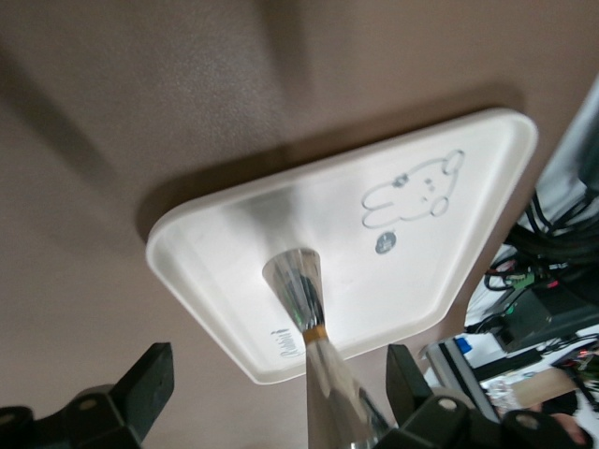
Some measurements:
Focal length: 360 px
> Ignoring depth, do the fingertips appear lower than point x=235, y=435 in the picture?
No.
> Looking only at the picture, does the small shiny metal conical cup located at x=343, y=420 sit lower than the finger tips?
Yes.
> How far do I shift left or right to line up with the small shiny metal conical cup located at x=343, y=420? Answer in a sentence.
The side-to-side move that centers the gripper on the small shiny metal conical cup located at x=343, y=420 is 1.1 inches to the right.
